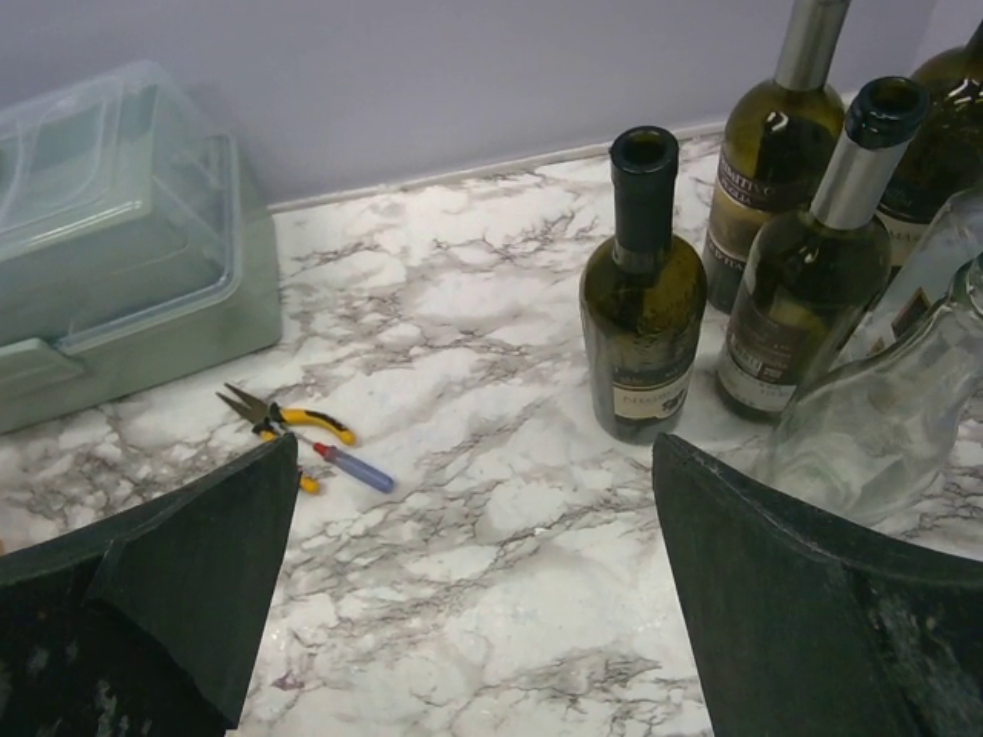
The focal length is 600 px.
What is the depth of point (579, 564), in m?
0.470
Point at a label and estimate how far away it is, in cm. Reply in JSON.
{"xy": [756, 369], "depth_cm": 41.2}
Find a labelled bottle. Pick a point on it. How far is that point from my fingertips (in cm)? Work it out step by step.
Where the fingertips would meet: pixel (472, 452), depth: about 14.9 cm
Labelled bottle: pixel (817, 269), depth: about 32.0 cm
Forward = object depth - fingertip depth = 32.0 - 14.9 = 17.1 cm
Right of the fingertips: about 17.8 cm
Down from the fingertips: about -7.5 cm
Total distance = sqrt(forward^2 + right^2 + down^2) = sqrt(17.1^2 + 17.8^2 + (-7.5)^2) = 25.8 cm
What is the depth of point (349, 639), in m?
0.477
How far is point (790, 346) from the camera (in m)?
0.373
